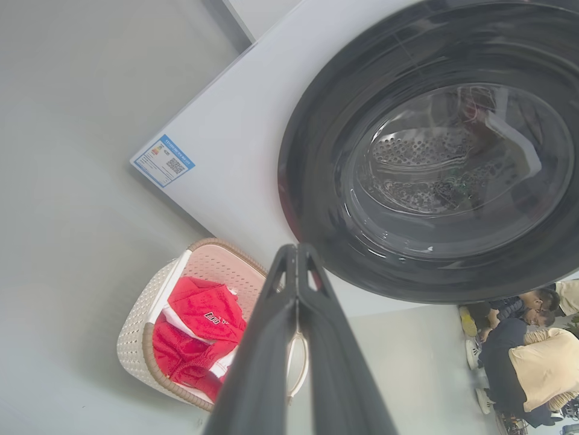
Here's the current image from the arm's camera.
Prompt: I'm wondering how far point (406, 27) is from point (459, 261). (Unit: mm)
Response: Approximately 344mm.

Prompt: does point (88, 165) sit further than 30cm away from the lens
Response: Yep.

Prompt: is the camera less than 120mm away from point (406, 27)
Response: Nope.

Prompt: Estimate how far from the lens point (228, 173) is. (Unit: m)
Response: Approximately 0.506m.

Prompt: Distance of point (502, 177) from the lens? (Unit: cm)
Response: Approximately 41.3cm.

